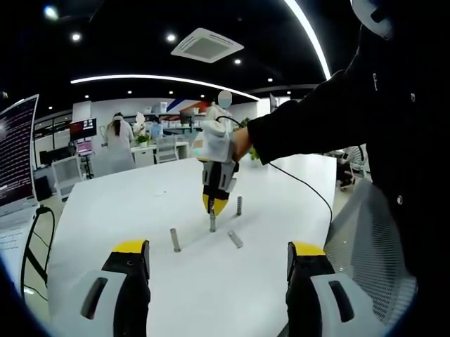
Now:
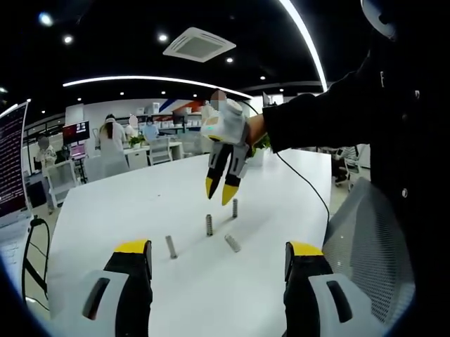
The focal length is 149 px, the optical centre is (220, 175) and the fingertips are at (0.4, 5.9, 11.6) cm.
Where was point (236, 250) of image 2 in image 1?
[239, 246]
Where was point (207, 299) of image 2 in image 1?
[208, 292]
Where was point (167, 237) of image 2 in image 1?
[172, 230]
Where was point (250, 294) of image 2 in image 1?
[251, 289]
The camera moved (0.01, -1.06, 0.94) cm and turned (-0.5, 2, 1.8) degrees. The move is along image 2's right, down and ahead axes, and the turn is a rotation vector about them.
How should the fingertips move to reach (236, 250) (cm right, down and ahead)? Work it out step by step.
Same point in image 1: (239, 246)
Lens distortion: small
Without the rotation = (239, 246) rotated by (0.5, -2, -1.8) degrees = (236, 244)
Disparity in y = 244 − 250 = -6 px, too small to triangulate
Estimated depth ≈ 28.9 cm
Right of the camera ≈ 3.4 cm
Down from the camera ≈ 16.3 cm
Offset = (right, down, depth) − fingertips = (3.4, 16.3, 28.9) − (0.4, 5.9, 11.6) = (3.0, 10.4, 17.3) cm
If I closed now, would that point be between the fingertips? no
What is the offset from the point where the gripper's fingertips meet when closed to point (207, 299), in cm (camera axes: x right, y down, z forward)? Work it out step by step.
Same point in image 1: (208, 292)
Lens distortion: too large to triangulate
Estimated depth ≈ 17.7 cm
Right of the camera ≈ -2.1 cm
Down from the camera ≈ 20.1 cm
Offset = (right, down, depth) − fingertips = (-2.1, 20.1, 17.7) − (0.4, 5.9, 11.6) = (-2.5, 14.2, 6.1) cm
If I closed now, would that point be between the fingertips? no
